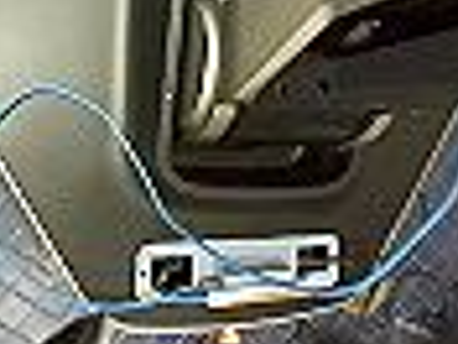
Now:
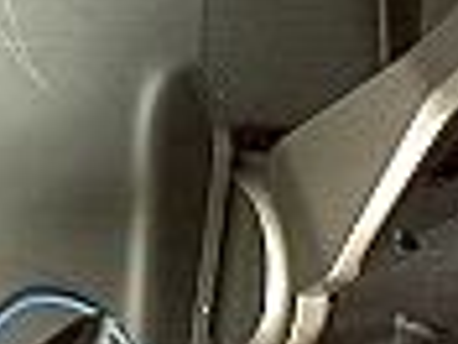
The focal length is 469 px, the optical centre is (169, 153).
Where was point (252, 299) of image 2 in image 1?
[197, 76]
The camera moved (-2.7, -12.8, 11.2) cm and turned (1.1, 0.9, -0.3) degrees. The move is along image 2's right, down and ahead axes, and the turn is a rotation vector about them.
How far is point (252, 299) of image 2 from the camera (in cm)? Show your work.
Match in image 1: (197, 76)
Lens distortion: small
With the camera's turn undone = (197, 76) rotated by (-1.1, -0.9, 0.3) degrees = (190, 85)
Parallax in y = 85 - 299 = -214 px
Pixels from centre = 85 - 153 = -68 px
Depth = (focal length · move down - pixels from centre · move ahead) / parallax = (469 · (-12.8) - (-68) · 11.2) / (-214) = (-6003.2 - (-761.6)) / (-214) = -5241.6 / (-214) = 24.5 cm
